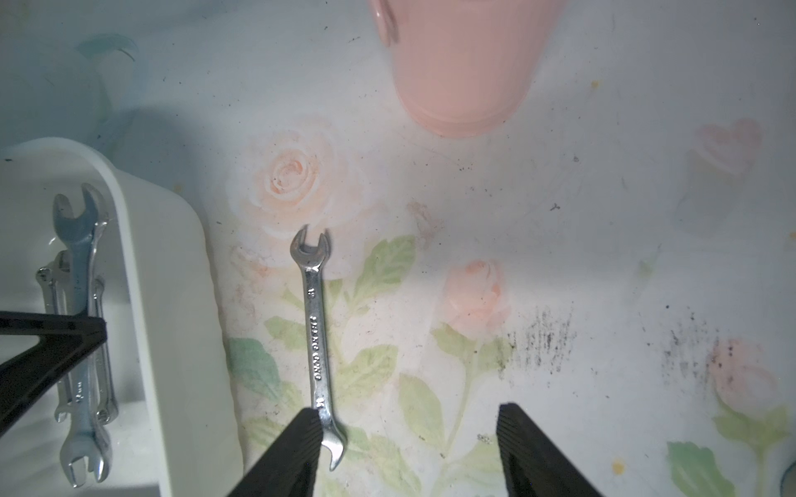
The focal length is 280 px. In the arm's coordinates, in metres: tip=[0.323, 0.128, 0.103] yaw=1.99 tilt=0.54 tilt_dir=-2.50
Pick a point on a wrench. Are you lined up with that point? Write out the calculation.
Wrench: pixel (311, 261)
Going straight down, the gripper lands at: (420, 345)
Offset right in the image ~ -0.074 m
Offset up in the image ~ 0.053 m
Image right, in the arm's axes = (cos(yaw), sin(yaw)) = (cos(1.99), sin(1.99)) = (-0.407, 0.913)
Image up, in the arm's axes = (-sin(yaw), cos(yaw)) = (-0.913, -0.407)
Move = offset right * image right + offset up * image up = -0.074 * (-0.407, 0.913) + 0.053 * (-0.913, -0.407) = (-0.018, -0.089) m
Target = tip + move = (0.323, 0.128) + (-0.018, -0.089) = (0.305, 0.039) m
Distance to move = sqrt((-0.018)**2 + (-0.089)**2) = 0.091 m
Lined up (within 0.02 m)? 0.091 >= 0.02, so no
